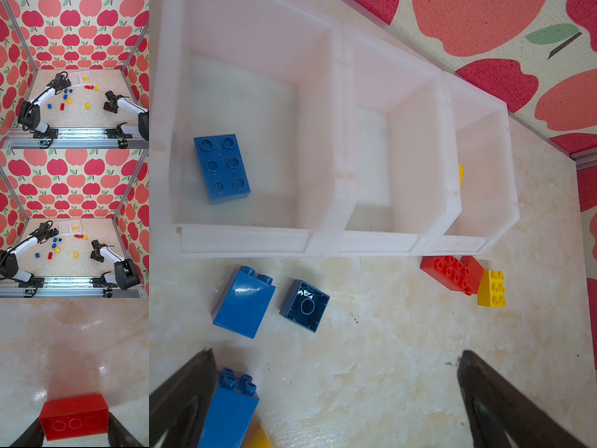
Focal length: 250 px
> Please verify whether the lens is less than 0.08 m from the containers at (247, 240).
No
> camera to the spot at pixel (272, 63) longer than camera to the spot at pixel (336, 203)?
Yes
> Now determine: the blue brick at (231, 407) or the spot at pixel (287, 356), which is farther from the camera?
spot at pixel (287, 356)
